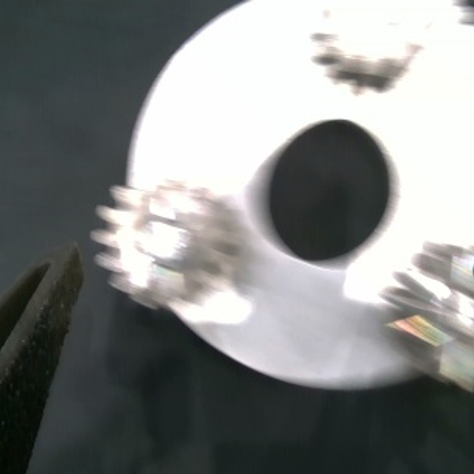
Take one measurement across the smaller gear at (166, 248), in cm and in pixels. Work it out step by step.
Actual size ≈ 3.9 cm
Opposite edges: (161, 184), (172, 308)
Apparent size = √((172 − 161)² + (308 − 184)²) = 124 px
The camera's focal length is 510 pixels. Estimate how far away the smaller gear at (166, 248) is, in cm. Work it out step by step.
Distance from the camera = focal length × actual size ÷ apparent size = 510 × 3.9 ÷ 124 = 16.0 cm
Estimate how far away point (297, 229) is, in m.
0.178
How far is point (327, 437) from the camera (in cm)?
19.2
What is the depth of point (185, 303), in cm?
16.6
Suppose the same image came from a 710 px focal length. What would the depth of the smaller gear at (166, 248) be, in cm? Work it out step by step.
Distance from the camera = focal length × actual size ÷ apparent size = 710 × 3.9 ÷ 124 = 22.3 cm
